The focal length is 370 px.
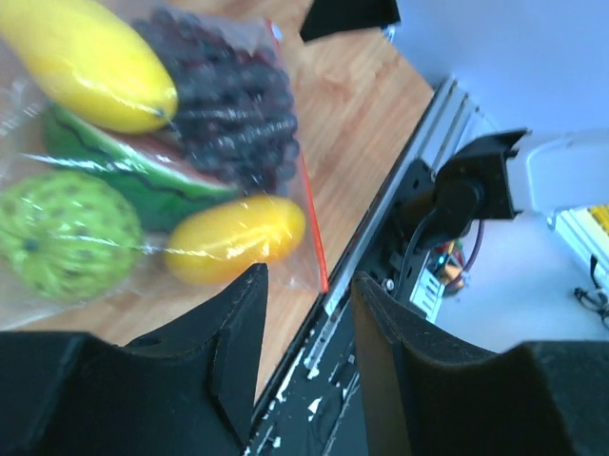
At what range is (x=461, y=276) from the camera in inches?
18.31

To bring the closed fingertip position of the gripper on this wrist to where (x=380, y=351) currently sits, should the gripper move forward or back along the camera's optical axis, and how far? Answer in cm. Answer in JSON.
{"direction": "back", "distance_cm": 6.1}

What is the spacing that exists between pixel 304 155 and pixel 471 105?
0.371 metres

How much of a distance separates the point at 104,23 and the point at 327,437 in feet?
1.125

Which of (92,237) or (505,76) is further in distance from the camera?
(505,76)

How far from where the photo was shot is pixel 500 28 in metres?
0.524

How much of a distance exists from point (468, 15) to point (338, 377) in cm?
52.6

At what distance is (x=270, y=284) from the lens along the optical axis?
33.1cm

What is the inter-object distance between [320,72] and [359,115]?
0.069 meters

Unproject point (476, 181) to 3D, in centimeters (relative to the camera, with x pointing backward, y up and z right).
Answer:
(-31.8, 4.3, 14.3)

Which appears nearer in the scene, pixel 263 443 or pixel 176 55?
pixel 176 55

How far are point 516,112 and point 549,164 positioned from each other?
0.380m

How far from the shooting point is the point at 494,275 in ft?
1.677

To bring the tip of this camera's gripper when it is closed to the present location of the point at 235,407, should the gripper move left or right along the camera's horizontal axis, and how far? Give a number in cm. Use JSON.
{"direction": "left", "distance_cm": 1.8}

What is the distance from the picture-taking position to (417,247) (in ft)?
1.357

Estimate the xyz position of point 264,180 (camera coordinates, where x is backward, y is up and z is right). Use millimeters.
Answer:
(-289, 40, -36)

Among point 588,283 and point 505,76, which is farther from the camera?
point 588,283

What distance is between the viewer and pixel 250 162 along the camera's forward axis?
282mm

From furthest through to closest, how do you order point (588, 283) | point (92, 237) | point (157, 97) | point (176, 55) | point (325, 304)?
point (588, 283) > point (325, 304) > point (176, 55) > point (157, 97) > point (92, 237)

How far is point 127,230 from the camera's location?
8.48 inches

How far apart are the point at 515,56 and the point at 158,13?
507 millimetres

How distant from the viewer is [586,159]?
264 millimetres

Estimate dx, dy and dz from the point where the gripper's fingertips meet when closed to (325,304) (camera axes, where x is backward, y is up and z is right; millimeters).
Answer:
(-207, -51, 16)

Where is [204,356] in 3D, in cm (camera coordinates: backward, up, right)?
(-6.6, -2.2, -1.9)

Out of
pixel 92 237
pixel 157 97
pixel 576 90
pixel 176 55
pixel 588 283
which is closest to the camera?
pixel 92 237

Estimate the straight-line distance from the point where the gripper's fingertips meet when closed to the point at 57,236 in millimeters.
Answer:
140

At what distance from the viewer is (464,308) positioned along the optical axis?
459 millimetres
